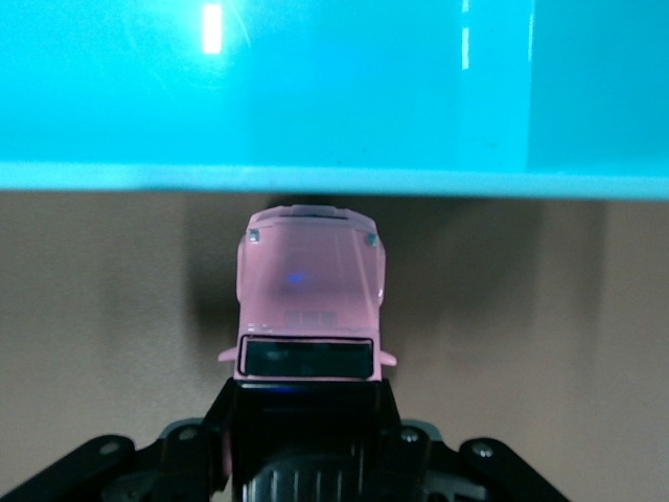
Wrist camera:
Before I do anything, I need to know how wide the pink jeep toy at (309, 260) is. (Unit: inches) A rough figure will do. 2 inches
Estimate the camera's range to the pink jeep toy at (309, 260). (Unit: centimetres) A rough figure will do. 13 centimetres
